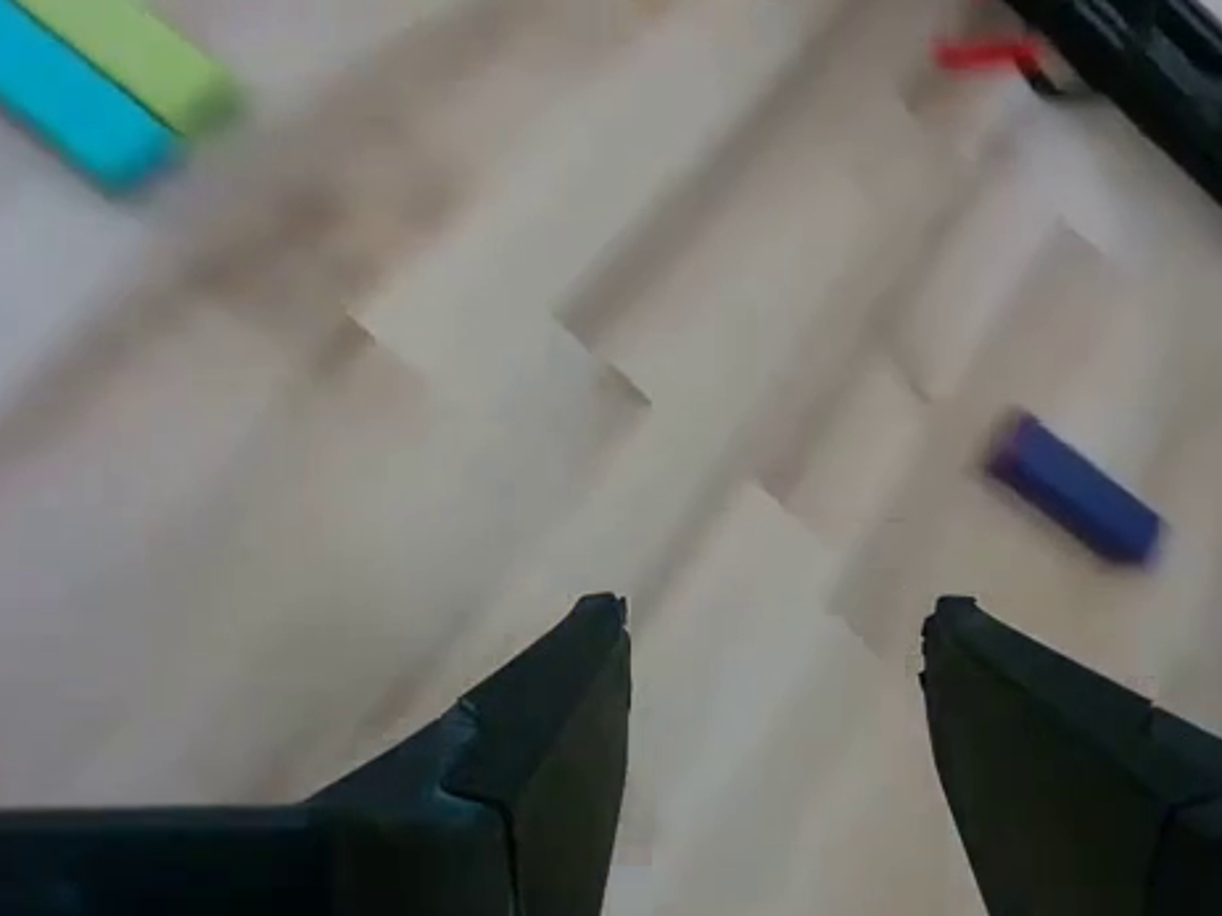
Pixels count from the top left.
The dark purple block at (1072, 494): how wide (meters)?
Just about 0.026 m.
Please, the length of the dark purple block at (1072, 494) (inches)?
Probably 3.0 in.
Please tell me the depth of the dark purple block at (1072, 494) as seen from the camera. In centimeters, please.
That's 32.2 cm.
